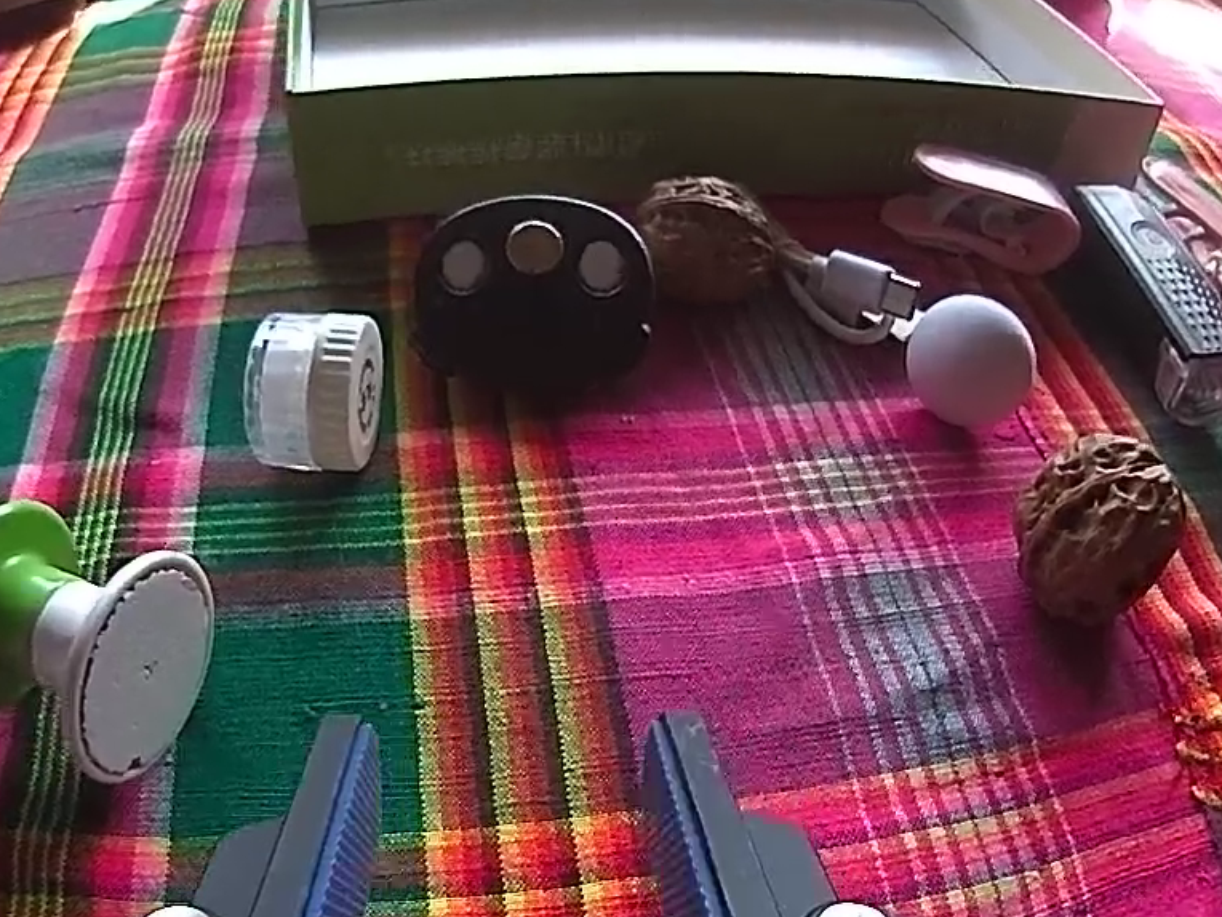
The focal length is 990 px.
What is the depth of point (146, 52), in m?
0.304
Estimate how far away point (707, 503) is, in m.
0.171
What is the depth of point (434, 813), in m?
0.134
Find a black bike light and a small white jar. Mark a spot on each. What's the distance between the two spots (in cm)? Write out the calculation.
Black bike light: at (1173, 293), depth ≈ 18.3 cm
Small white jar: at (314, 389), depth ≈ 15.8 cm
Offset across the image ≈ 18.4 cm
Depth offset = 18.3 - 15.8 = 2.5 cm
Straight-line distance = sqrt(offset across the image^2 + depth offset^2) = sqrt(18.4^2 + 2.5^2) = 18.6 cm
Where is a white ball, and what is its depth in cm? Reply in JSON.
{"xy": [973, 360], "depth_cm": 17.1}
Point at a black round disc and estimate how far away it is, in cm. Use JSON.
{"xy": [538, 280], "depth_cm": 18.3}
